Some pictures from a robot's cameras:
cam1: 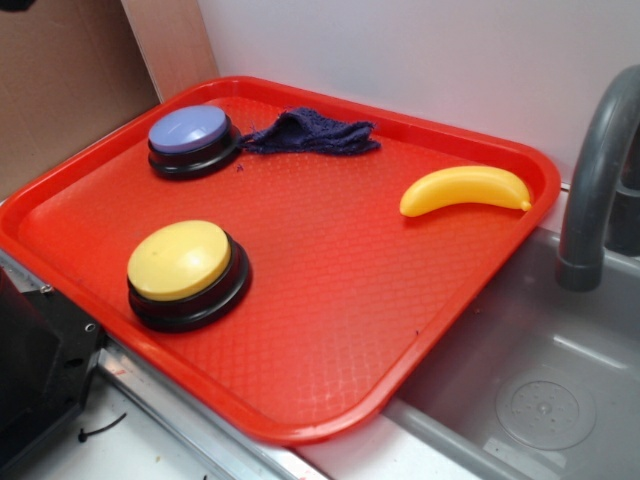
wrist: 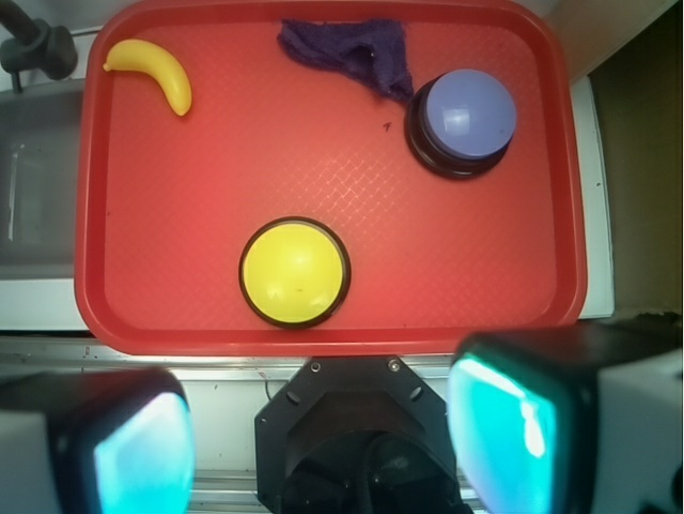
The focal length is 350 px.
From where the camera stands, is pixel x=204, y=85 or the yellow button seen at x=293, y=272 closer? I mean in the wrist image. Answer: The yellow button seen at x=293, y=272.
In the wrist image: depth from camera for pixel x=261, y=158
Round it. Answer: Around 11 in.
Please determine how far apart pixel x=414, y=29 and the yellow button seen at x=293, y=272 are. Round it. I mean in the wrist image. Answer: Around 9 in.
